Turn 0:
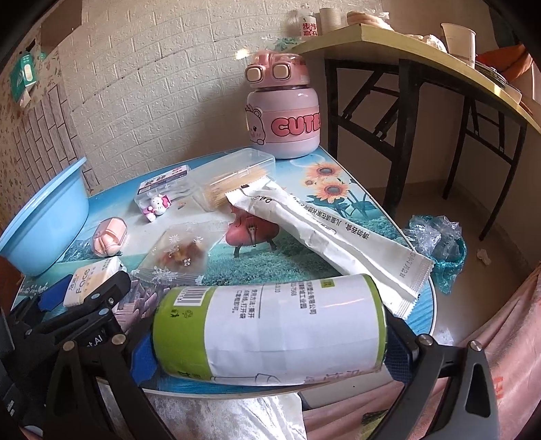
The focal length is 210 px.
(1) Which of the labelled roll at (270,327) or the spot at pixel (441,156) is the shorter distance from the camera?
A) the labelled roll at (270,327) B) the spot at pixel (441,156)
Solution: A
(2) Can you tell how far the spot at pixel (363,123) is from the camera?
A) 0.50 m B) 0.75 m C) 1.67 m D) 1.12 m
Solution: B
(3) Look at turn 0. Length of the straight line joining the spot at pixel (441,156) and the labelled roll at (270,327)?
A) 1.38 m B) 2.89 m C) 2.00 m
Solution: A
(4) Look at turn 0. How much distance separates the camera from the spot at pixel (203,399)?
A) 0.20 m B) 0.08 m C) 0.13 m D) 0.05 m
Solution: B
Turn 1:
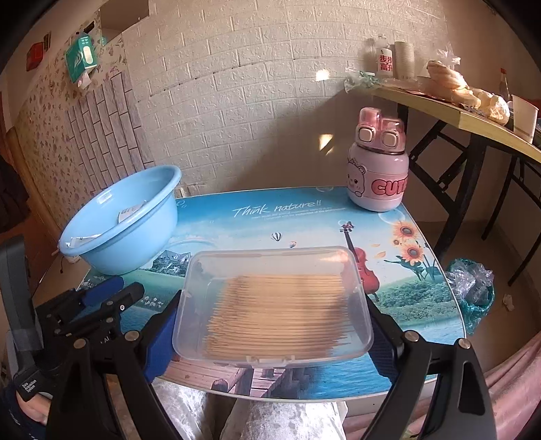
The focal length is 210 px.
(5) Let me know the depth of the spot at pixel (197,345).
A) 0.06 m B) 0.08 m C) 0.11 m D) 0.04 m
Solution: B
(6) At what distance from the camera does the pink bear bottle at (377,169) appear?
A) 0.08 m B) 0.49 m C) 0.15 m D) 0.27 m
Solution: D
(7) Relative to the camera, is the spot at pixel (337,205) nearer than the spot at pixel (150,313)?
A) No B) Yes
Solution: A
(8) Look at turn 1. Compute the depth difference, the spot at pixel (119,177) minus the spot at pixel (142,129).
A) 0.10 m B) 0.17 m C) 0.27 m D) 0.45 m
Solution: B
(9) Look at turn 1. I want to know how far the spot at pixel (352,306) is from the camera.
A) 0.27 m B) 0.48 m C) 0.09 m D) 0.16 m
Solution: C
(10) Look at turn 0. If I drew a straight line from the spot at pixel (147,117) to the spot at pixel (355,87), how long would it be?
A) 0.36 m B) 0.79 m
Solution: B
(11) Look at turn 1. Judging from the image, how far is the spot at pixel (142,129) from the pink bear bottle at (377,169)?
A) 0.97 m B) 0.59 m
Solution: A
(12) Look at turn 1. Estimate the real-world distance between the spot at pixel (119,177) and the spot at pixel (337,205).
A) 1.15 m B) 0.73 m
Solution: A
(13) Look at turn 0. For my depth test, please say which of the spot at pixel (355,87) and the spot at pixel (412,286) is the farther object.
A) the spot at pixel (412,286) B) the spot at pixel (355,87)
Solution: B
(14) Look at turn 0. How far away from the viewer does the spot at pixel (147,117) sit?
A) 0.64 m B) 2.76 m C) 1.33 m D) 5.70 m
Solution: A
